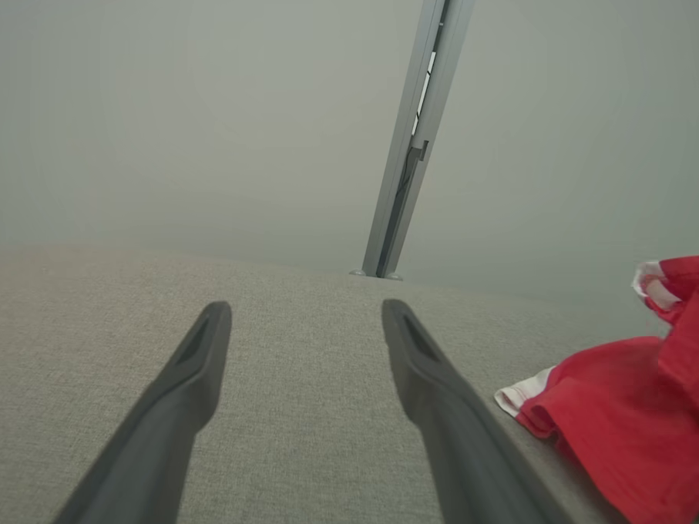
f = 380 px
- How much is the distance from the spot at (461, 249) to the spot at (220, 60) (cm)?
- 54.1 centimetres
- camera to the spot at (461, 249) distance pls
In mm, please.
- 766 millimetres
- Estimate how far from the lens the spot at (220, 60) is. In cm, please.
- 59.6 centimetres
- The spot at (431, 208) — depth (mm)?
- 730 millimetres
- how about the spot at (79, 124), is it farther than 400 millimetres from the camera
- yes
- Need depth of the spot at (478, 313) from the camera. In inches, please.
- 16.7 inches
